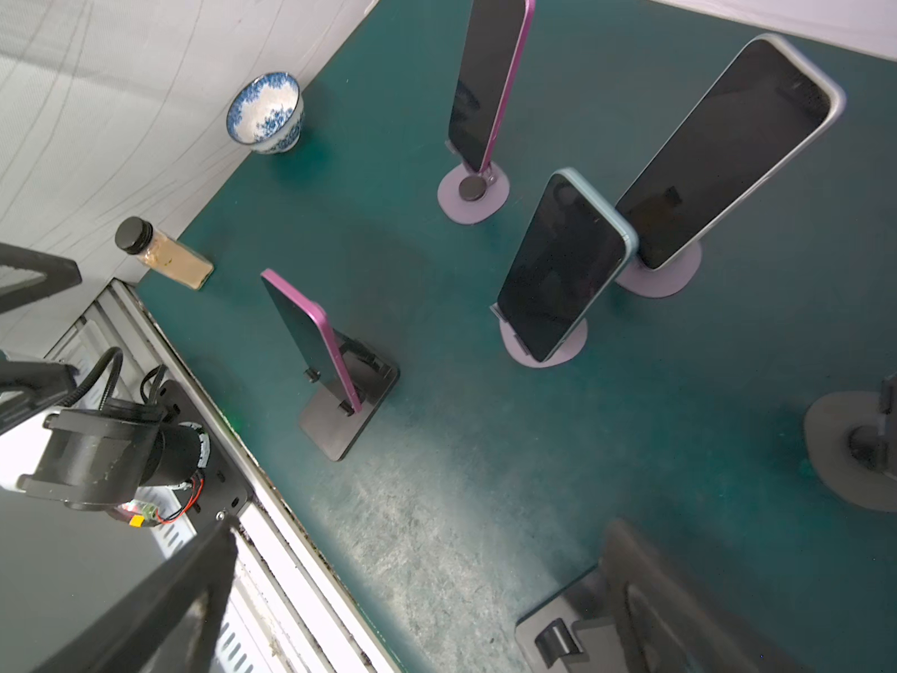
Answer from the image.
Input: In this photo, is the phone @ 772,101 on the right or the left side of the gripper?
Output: Right.
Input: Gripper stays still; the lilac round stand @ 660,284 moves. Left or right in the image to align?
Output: Left.
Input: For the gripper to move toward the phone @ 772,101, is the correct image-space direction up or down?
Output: Up.
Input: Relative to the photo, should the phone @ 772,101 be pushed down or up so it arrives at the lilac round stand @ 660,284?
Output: Down.
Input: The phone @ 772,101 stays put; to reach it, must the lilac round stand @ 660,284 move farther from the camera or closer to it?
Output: Closer.
